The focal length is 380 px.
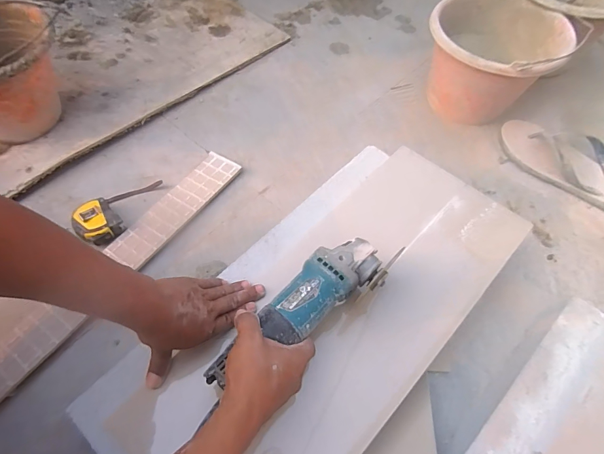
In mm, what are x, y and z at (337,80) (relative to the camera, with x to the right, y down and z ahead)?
(77, -328, 897)

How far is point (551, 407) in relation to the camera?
464 mm

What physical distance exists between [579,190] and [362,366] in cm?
53.8

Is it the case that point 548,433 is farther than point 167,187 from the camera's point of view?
No

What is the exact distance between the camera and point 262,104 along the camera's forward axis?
0.83 metres

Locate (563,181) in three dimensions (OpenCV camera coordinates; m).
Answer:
(0.466, -0.079, 0.740)

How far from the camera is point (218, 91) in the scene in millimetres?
828

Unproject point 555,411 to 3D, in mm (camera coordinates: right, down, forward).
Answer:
(296, 218, 462)

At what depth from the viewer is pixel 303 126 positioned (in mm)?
819

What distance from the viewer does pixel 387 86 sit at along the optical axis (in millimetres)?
885

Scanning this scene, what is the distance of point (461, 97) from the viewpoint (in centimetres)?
77.1

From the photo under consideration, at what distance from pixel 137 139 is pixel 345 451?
25.68 inches

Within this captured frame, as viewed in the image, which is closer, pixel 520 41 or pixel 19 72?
pixel 19 72

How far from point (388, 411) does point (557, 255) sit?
42.9cm

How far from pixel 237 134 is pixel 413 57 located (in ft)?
1.50

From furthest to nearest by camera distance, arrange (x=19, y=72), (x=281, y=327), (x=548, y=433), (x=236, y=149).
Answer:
(x=236, y=149)
(x=19, y=72)
(x=548, y=433)
(x=281, y=327)

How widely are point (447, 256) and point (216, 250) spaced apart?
0.35 meters

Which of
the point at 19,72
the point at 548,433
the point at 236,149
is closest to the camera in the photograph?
the point at 548,433

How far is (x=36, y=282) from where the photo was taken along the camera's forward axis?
0.28m

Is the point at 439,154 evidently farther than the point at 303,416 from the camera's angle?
Yes

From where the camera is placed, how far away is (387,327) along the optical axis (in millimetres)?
519

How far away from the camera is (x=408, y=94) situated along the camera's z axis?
874 mm

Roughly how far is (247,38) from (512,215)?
69.5 cm
